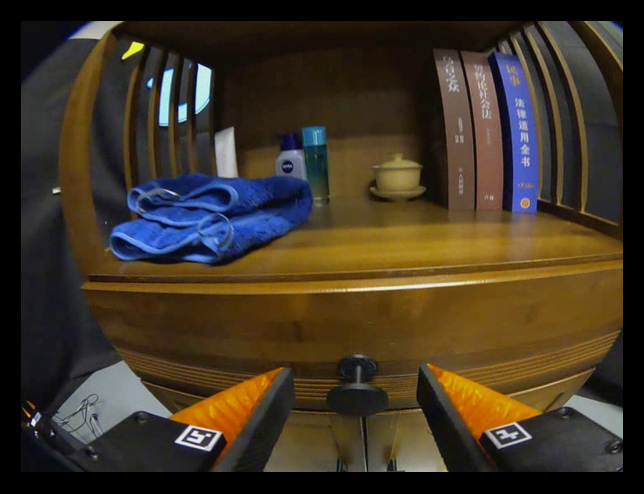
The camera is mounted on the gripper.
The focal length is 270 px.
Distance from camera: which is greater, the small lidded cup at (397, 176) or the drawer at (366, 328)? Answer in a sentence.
In terms of distance to the camera, between the small lidded cup at (397, 176) and the drawer at (366, 328) the larger belongs to the small lidded cup.
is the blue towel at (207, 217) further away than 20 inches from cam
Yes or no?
no
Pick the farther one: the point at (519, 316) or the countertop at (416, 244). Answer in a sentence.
Of the point at (519, 316) and the countertop at (416, 244), the more distant from the viewpoint is the countertop at (416, 244).
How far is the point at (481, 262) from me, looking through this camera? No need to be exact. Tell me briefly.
The point at (481, 262) sits 6 inches from the camera.
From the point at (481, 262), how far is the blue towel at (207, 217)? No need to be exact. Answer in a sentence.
Measured in 3D, the distance from the point at (481, 262) to the blue towel at (207, 217) is 8 inches.
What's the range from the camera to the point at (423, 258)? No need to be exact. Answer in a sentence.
The photo places the point at (423, 258) at a depth of 6 inches.
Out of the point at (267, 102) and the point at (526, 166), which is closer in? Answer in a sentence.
The nearer to the camera, of the point at (267, 102) and the point at (526, 166), is the point at (526, 166).
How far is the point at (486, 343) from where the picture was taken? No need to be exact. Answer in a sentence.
The camera's distance to the point at (486, 343) comes out to 6 inches.
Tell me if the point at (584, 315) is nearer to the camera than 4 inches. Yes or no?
no
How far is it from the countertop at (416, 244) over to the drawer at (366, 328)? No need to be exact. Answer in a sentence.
A string stretched from the countertop at (416, 244) to the drawer at (366, 328) would measure 3 inches.
